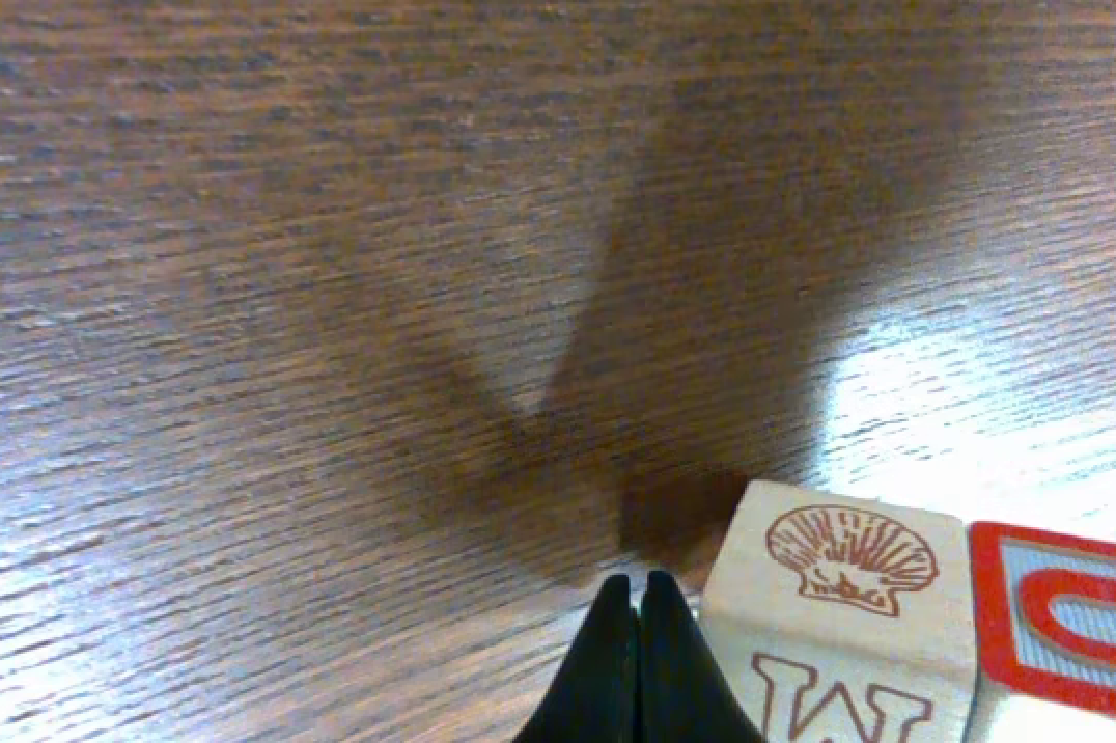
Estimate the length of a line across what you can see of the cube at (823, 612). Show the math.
True size ≈ 3.3 cm
Edges: (700, 612), (971, 612)
Apparent size = 971 − 700 = 271 px
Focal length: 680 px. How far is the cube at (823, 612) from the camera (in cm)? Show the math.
Depth = focal length × true size ÷ apparent size = 680 × 3.3 ÷ 271 = 8.3 cm
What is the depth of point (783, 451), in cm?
10.5
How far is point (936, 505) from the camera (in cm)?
12.4
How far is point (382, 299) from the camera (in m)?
0.07
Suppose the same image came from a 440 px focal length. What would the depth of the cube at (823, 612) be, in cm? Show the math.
Depth = focal length × true size ÷ apparent size = 440 × 3.3 ÷ 271 = 5.4 cm
